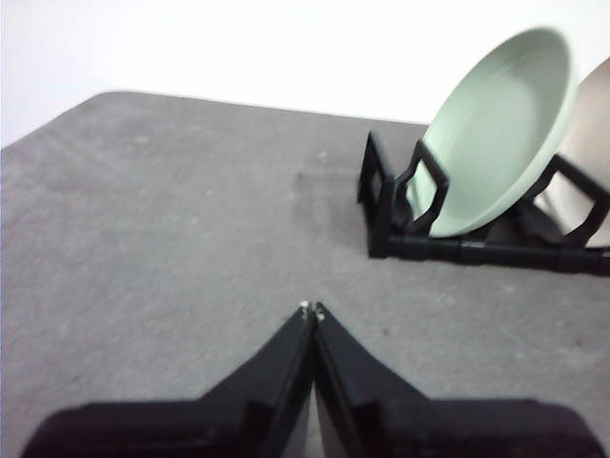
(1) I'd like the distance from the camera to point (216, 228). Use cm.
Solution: 40.7 centimeters or so.
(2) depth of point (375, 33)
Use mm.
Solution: It's about 704 millimeters away.
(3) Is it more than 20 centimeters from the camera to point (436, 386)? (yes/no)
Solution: yes
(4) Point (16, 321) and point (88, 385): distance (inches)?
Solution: About 3.1 inches, straight-line.
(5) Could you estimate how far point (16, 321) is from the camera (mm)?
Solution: I'd say 285 millimeters.
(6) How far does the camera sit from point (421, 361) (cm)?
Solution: 29.2 centimeters or so.
